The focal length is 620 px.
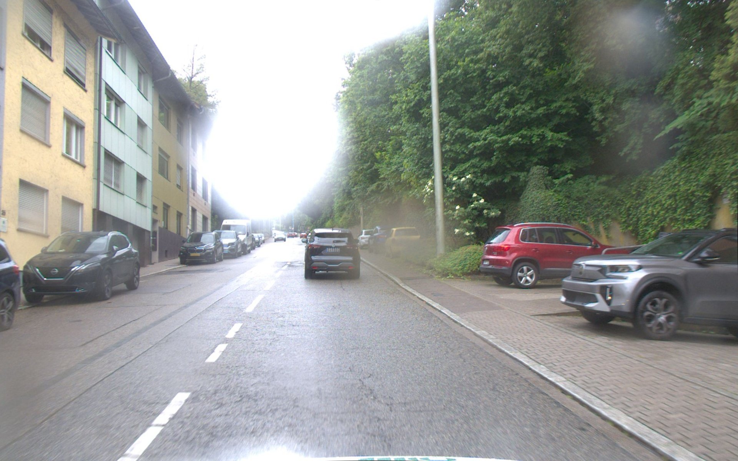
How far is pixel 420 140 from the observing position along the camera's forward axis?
22.1 meters

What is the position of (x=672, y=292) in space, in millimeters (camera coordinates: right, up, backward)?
(4224, -882, -8798)

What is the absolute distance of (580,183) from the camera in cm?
2034

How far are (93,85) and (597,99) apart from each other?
1833 cm

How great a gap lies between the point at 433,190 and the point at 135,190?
1501 centimetres

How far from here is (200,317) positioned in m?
11.3

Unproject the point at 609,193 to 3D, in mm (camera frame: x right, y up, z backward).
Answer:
(7615, 1019, -20124)

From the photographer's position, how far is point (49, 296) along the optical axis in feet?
45.2

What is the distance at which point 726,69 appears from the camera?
15.4 metres

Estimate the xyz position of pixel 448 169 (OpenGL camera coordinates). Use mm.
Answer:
(2530, 1897, -21387)

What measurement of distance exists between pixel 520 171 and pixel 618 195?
337cm

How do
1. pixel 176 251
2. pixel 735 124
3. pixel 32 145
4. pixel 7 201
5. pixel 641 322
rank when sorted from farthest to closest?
pixel 176 251
pixel 32 145
pixel 7 201
pixel 735 124
pixel 641 322

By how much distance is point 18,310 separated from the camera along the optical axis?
11.0 meters

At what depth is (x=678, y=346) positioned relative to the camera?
8238mm

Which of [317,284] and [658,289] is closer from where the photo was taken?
[658,289]

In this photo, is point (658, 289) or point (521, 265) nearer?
point (658, 289)

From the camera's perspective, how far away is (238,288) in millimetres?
17115

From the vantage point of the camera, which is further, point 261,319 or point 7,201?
point 7,201

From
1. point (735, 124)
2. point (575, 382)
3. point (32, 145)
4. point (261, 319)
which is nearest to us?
point (575, 382)

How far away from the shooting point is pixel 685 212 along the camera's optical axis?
17.3 m

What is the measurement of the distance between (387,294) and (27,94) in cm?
1218

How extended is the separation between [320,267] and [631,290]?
12040 mm

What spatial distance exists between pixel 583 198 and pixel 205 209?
3346 cm
